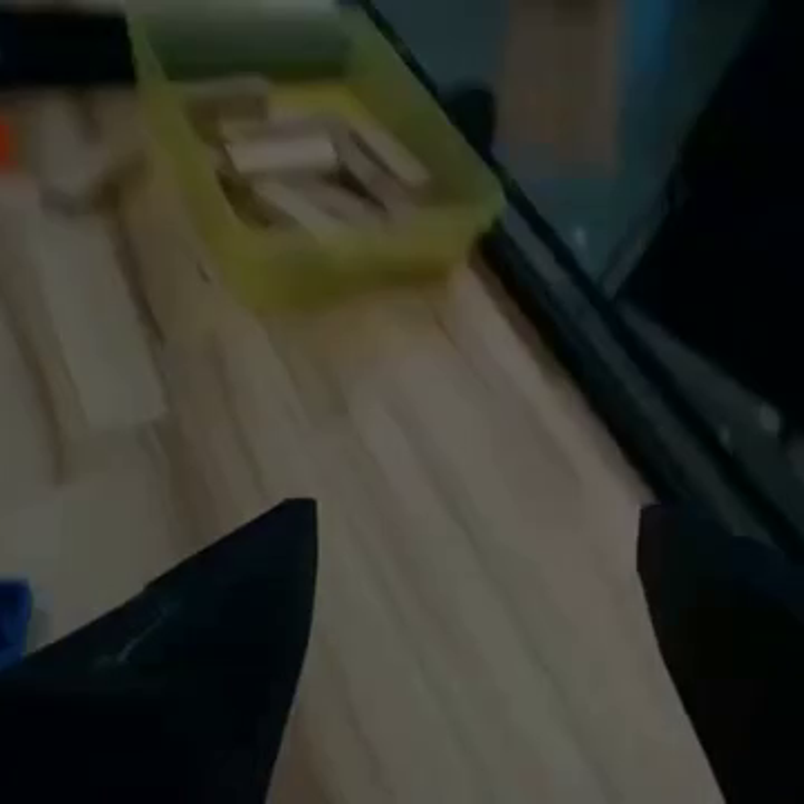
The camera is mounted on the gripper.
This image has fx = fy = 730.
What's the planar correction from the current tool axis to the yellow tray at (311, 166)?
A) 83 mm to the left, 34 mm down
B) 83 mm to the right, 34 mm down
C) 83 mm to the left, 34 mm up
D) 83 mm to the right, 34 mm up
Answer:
C
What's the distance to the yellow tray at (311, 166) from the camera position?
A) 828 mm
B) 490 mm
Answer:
B
